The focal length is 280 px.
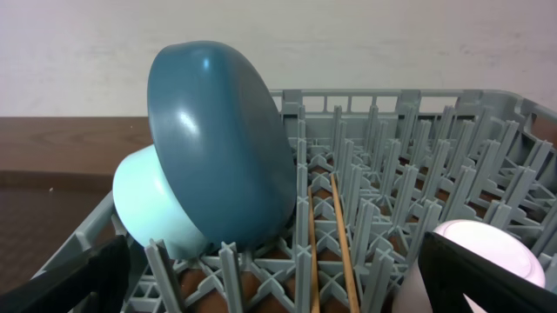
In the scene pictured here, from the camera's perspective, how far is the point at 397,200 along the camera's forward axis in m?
0.299

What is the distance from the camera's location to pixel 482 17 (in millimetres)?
514

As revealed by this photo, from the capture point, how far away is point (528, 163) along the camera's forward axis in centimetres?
34.8

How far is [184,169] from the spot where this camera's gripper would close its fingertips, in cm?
10.8

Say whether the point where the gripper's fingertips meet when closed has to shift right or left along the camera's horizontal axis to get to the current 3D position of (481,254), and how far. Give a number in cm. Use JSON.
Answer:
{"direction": "right", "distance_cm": 12.2}

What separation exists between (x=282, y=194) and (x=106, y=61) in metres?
0.553

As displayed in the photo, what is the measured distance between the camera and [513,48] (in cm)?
53.5

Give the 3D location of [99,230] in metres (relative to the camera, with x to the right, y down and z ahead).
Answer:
(-0.135, 0.058, 0.215)

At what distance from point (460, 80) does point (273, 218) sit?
0.546 meters

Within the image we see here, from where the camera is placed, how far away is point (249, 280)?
269mm

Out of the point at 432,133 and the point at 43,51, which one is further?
the point at 43,51

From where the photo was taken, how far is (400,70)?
22.22 inches

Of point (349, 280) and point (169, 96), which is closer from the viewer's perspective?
point (169, 96)

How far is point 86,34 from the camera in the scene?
563mm

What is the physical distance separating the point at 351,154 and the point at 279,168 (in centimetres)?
11.7

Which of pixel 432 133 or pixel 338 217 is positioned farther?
pixel 432 133

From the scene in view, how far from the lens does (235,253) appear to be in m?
0.195

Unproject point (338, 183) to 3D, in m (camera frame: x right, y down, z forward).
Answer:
(0.084, 0.039, 0.380)

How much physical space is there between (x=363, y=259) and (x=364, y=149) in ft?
0.736

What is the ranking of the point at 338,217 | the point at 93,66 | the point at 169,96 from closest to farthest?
1. the point at 169,96
2. the point at 338,217
3. the point at 93,66

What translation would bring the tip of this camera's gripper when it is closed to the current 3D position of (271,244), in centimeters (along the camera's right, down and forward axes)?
(-0.4, 5.9, 20.1)

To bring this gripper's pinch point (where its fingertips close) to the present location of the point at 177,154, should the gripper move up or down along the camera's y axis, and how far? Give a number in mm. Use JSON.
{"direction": "up", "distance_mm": 35}

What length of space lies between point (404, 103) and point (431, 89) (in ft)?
0.147

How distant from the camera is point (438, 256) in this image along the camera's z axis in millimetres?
80

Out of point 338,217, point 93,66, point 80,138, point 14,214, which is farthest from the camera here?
point 93,66

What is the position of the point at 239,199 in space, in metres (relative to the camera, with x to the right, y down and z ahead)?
(-0.025, 0.031, 0.197)

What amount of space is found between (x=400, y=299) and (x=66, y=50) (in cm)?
72.4
